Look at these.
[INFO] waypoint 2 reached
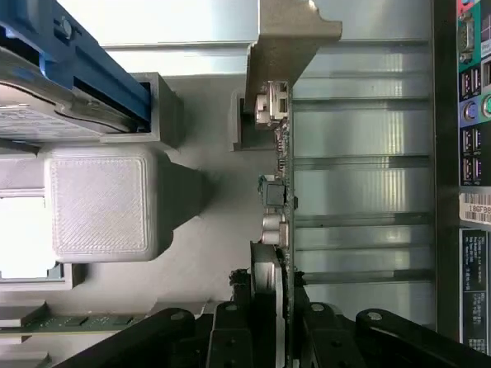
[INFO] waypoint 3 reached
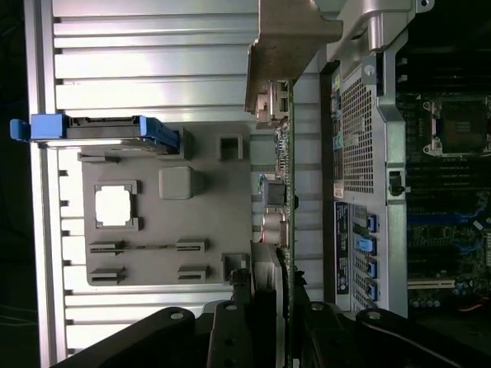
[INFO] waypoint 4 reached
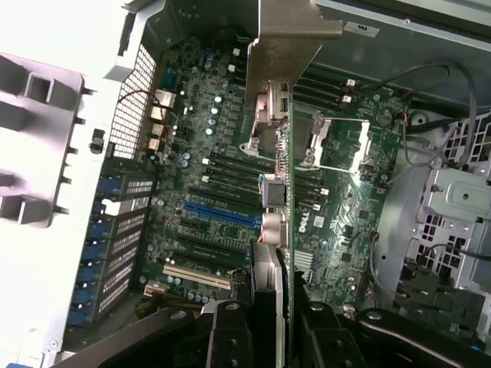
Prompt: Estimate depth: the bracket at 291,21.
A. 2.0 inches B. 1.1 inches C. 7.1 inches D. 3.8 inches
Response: D

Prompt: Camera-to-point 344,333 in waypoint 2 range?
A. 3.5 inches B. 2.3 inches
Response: A

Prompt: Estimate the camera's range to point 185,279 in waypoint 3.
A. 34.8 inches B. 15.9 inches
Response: B

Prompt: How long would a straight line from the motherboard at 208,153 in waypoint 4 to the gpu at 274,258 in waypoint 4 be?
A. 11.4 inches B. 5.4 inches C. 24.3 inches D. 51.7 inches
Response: A

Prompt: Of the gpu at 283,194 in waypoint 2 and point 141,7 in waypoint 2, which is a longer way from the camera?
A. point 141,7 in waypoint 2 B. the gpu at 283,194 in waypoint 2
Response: A

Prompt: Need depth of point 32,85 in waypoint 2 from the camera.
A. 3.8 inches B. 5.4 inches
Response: A

